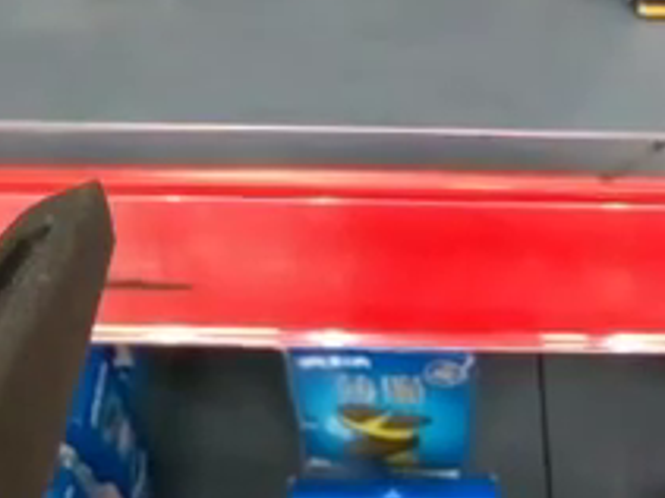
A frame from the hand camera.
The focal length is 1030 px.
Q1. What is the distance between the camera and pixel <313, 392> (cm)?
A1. Approximately 54cm

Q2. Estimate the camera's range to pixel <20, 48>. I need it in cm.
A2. Approximately 24cm

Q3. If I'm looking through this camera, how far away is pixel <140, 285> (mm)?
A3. Approximately 231mm

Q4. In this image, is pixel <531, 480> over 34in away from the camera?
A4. No

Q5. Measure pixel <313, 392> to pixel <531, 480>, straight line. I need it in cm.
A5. Approximately 15cm

